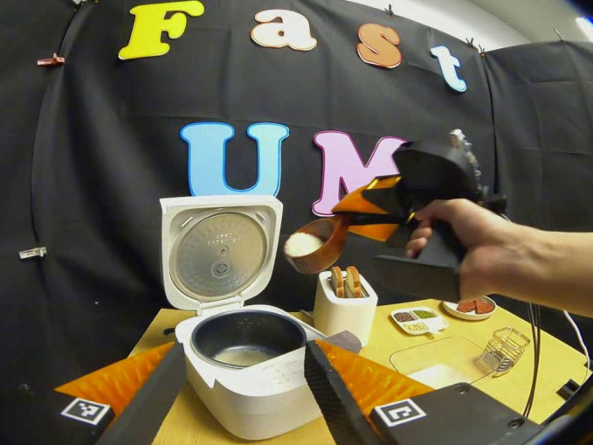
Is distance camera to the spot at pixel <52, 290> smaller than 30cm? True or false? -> false
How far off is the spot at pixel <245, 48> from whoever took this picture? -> 74.6cm
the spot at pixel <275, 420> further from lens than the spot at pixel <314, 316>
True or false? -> false
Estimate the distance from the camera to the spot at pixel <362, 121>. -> 88.1cm
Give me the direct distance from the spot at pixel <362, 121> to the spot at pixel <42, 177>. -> 107.2cm
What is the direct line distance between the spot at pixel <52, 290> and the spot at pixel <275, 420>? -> 82.7cm
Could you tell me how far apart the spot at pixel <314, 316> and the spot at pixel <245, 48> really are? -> 97.5cm
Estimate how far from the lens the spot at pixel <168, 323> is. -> 69.8cm
